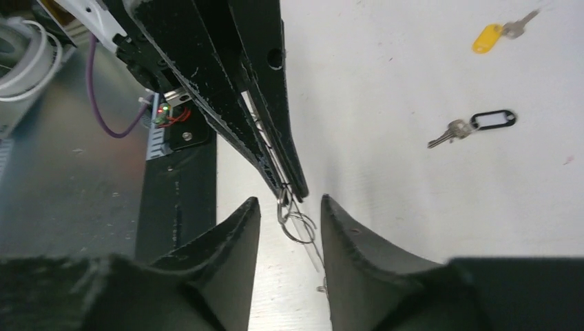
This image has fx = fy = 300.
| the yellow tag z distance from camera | 39 cm |
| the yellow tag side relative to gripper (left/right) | Right |
